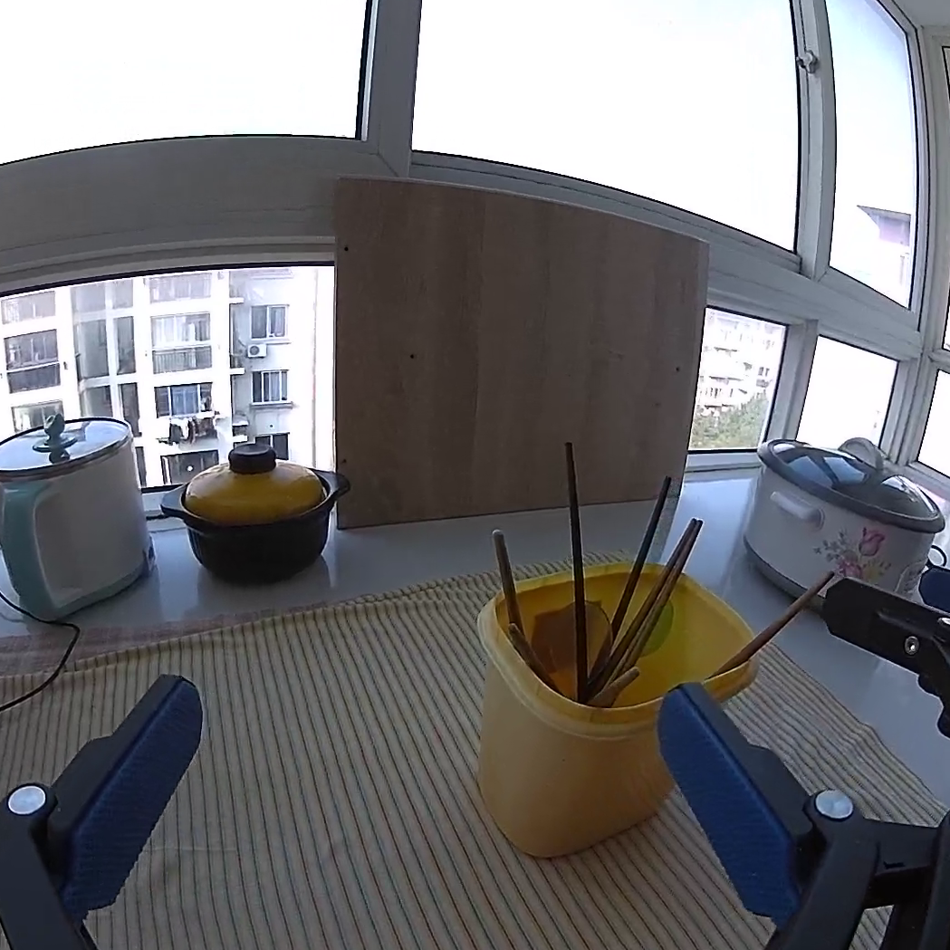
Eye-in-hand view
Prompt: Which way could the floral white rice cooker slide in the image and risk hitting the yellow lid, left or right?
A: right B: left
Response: B

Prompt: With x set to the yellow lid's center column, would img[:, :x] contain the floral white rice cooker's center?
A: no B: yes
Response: A

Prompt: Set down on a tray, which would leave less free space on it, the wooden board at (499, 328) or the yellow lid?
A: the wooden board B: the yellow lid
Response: A

